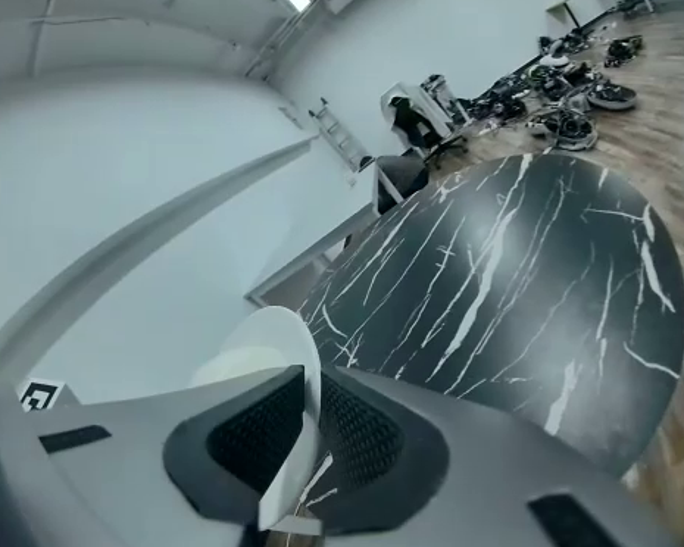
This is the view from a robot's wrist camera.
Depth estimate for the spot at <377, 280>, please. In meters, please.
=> 0.5m.
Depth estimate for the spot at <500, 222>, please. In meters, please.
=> 0.3m.
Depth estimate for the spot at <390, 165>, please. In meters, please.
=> 1.8m.
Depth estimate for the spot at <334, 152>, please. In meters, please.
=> 4.0m.
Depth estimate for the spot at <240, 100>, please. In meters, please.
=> 2.2m.
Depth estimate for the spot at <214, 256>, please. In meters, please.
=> 1.3m.
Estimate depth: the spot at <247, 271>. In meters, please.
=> 1.5m.
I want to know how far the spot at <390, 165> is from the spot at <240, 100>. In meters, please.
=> 2.2m.
